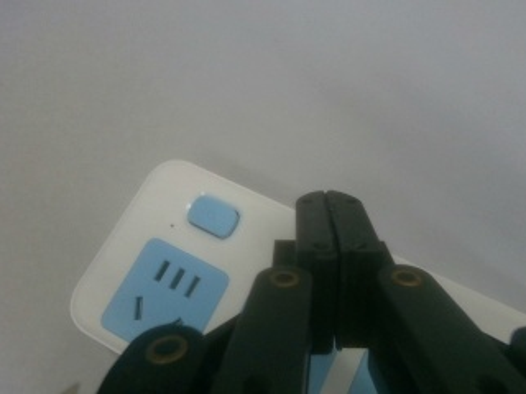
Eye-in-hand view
Of two statements, 'the blue socket is left of the centre' and 'the blue socket is right of the centre', which is true, the second or the first?
the first
Which way should the blue socket be pushed to move it toward the middle of the photo, left or right?
right
If y grows downward from the top of the photo, does the blue button at (214, 215) have a smaller y than the blue socket?
yes
